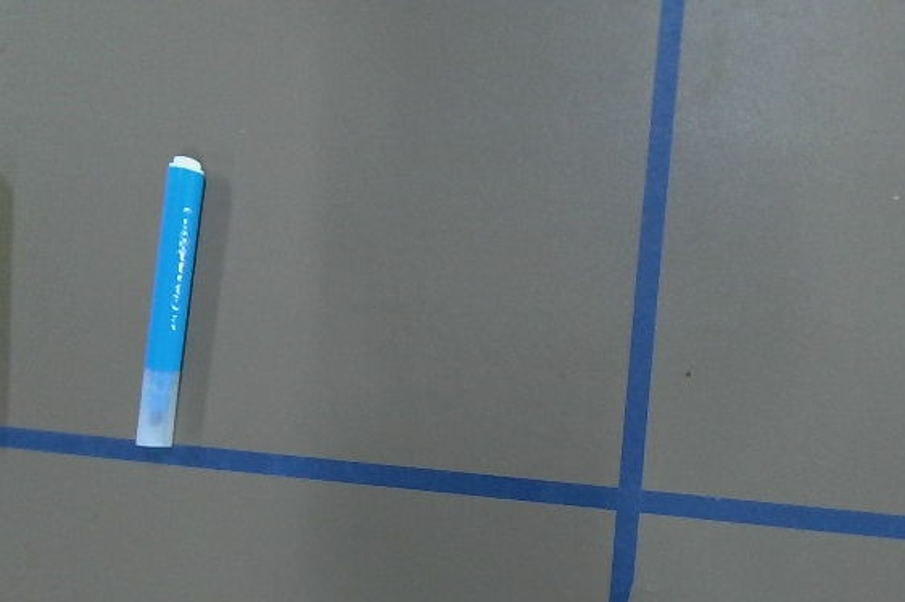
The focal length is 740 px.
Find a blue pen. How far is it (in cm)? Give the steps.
Position in the image: (184, 184)
Opposite edges: (152, 447), (188, 157)
Apparent size = √((188 - 152)² + (447 - 157)²) = 292 px
Real size ≈ 13.4 cm
Distance from the camera = focal length · real size / apparent size = 740 · 13.4 / 292 = 34.0 cm
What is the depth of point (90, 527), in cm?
35.2
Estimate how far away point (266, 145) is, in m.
0.347
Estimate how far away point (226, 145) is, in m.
0.349
